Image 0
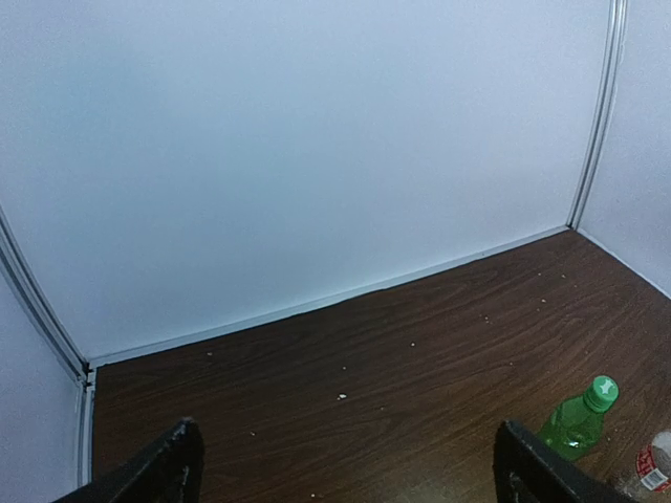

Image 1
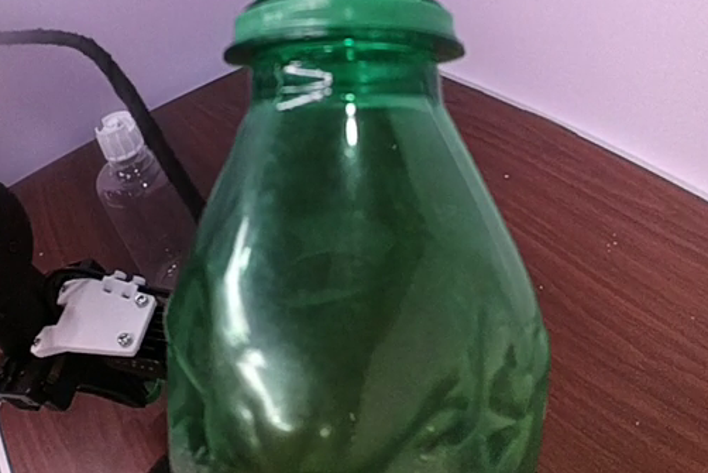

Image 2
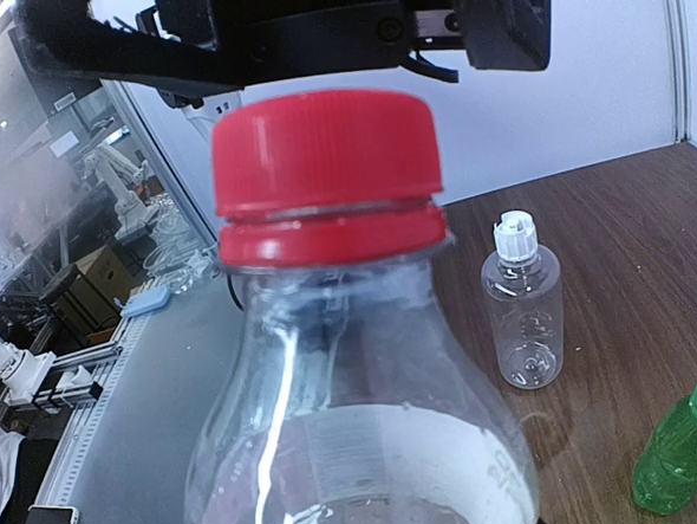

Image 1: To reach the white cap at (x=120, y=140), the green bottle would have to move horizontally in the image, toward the left.
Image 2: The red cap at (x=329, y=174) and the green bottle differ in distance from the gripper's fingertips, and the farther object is the green bottle.
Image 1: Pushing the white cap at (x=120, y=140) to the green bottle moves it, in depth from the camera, closer
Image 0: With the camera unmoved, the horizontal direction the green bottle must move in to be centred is left.
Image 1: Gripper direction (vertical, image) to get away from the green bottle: down.
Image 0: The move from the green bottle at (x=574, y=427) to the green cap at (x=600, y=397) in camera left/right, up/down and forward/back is 0.7 cm to the right, 3.8 cm up and 2.3 cm back.
